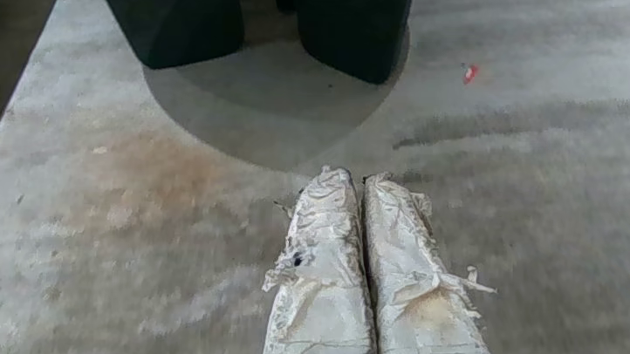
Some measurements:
### I need to know which is nearer the camera, the spot at pixel (178, 314) or the spot at pixel (549, 128).
the spot at pixel (178, 314)

### Please verify whether the lens is less than 20 inches from the spot at pixel (12, 156).
no

### Is the spot at pixel (415, 82) more distant from the camera than 20 inches?
yes

### How much more remote from the camera is the spot at pixel (68, 170) than the spot at pixel (219, 324)?
9.8 inches

### What depth would a depth sensor at the camera report for the spot at pixel (59, 235)?
36.6 inches

